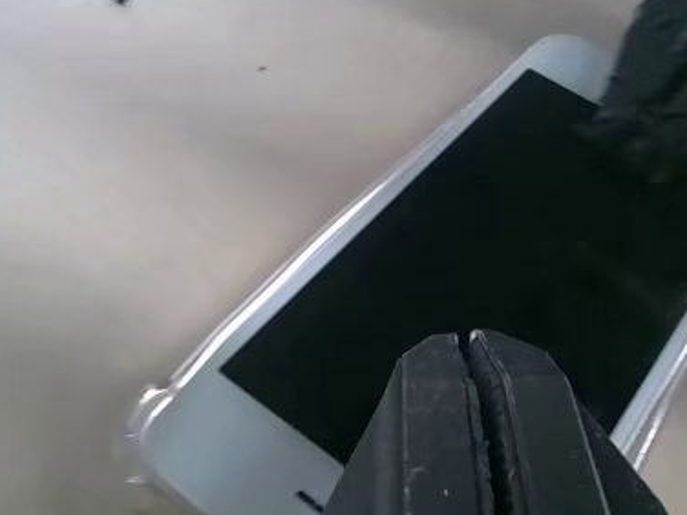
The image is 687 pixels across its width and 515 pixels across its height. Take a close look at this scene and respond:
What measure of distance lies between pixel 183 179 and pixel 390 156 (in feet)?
0.123

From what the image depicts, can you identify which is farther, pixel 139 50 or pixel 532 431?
pixel 139 50

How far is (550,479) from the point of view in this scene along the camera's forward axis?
0.061m

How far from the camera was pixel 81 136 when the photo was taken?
0.135 m

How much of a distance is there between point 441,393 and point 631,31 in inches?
3.33

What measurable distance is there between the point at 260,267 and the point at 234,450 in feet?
0.107

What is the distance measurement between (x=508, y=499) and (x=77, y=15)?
0.445ft

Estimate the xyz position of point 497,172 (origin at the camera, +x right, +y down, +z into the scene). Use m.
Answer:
(0.028, -0.015, 0.133)

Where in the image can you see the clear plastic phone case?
(148, 431)

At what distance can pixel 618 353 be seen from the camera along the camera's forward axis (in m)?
0.112

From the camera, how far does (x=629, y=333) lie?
114 millimetres

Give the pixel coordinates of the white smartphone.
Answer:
(494,256)

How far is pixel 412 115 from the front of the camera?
0.472 feet

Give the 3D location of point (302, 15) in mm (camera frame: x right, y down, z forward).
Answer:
(-8, -51, 160)

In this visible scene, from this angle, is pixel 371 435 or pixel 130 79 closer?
pixel 371 435

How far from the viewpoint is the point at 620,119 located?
131mm

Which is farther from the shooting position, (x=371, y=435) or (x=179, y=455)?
(x=179, y=455)

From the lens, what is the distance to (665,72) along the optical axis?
0.119 meters

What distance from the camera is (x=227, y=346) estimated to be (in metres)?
0.108
